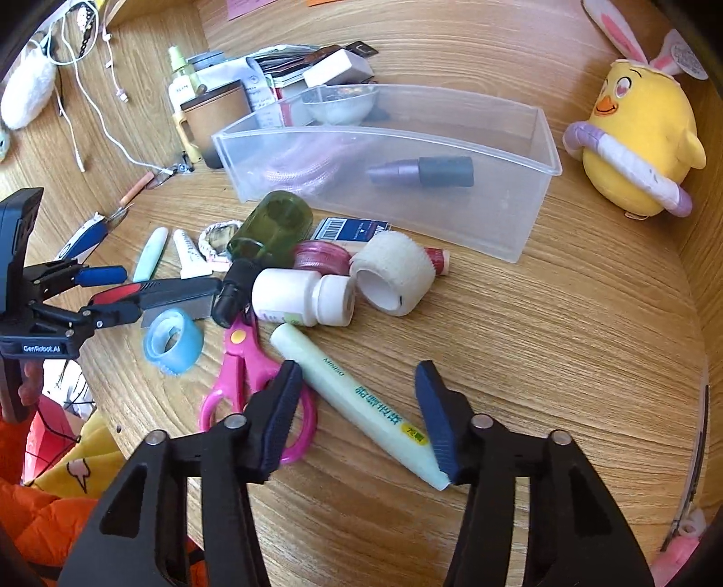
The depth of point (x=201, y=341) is 15.2 centimeters.
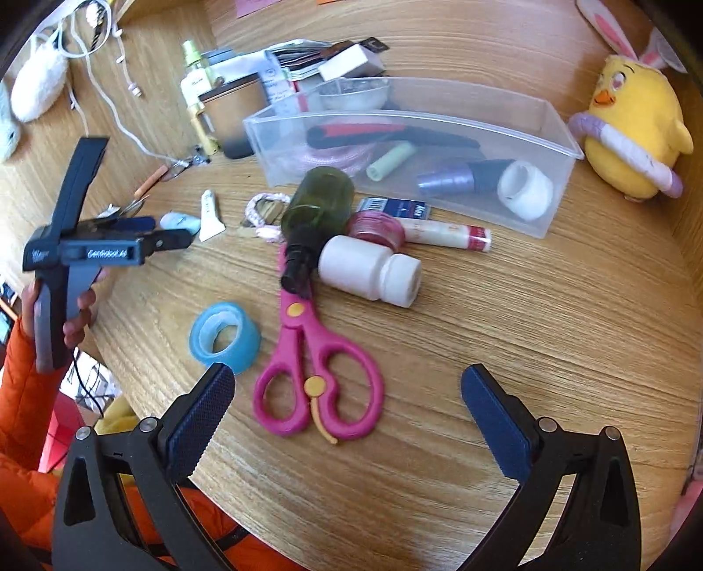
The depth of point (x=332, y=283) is 14.1 centimeters.
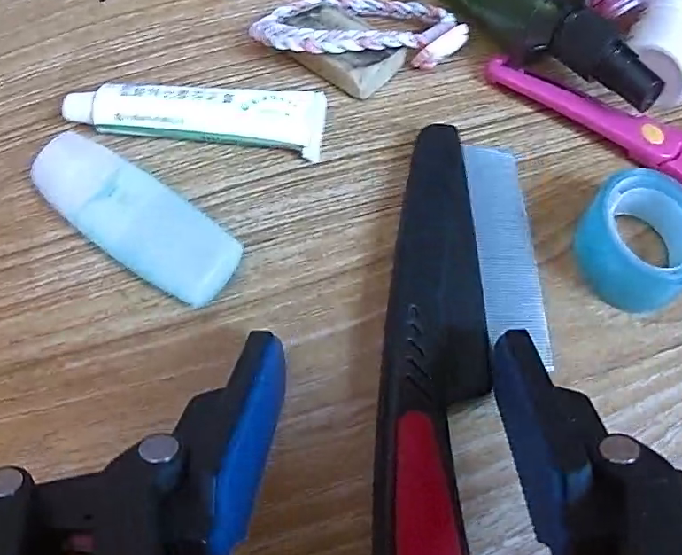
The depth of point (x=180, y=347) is 13.4 centimeters.
